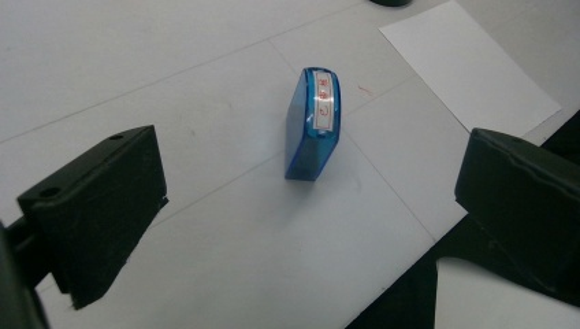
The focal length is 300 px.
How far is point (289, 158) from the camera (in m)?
0.183
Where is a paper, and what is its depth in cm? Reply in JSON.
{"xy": [491, 96], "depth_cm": 26.0}
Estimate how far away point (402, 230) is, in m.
0.193
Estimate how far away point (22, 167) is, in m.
0.169
